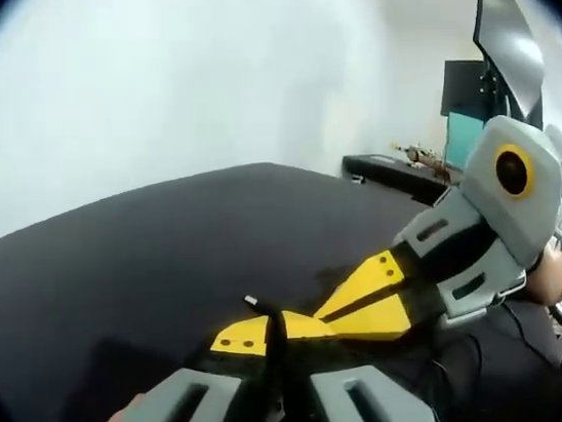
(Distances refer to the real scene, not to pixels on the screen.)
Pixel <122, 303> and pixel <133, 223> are 5.5 inches apart.
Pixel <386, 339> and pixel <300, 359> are 2.0 inches apart.
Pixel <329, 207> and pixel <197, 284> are 9.7 inches apart.
